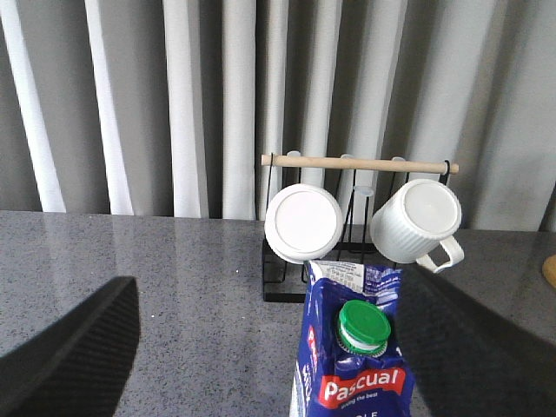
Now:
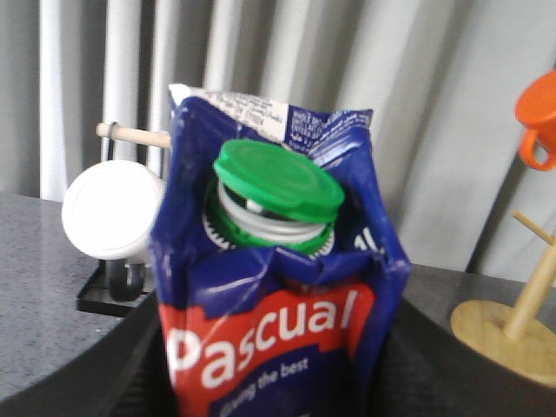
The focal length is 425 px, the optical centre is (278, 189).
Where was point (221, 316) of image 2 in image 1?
moved
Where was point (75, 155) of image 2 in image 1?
[206, 179]
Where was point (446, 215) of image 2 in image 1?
[520, 186]
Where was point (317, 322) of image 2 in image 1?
moved
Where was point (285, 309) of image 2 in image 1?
moved
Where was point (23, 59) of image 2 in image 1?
[158, 105]
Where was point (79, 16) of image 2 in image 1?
[209, 66]
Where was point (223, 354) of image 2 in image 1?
moved
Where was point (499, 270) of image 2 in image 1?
out of view
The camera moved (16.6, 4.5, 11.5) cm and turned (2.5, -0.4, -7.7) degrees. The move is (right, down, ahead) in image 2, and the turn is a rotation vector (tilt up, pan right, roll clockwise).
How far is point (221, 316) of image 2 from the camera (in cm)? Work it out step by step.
Match in image 1: it moved, so can't triangulate
Depth by eye ≈ 7.0 cm
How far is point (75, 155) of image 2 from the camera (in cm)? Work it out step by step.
Match in image 1: (206, 179)
Lens distortion: small
Corrected for the turn = (206, 179) rotated by (-2.5, 0.4, 7.7) degrees = (210, 188)
Disparity in x = 210 − 75 = 135 px
Pixels from centre = 210 − 278 = -68 px
Depth = (focal length × move right − pixels from centre × move ahead) ÷ disparity = (425 × 16.6 − (-68) × 11.5) ÷ 135 = (7055 − (-782)) ÷ 135 = 7837 ÷ 135 = 58.1 cm
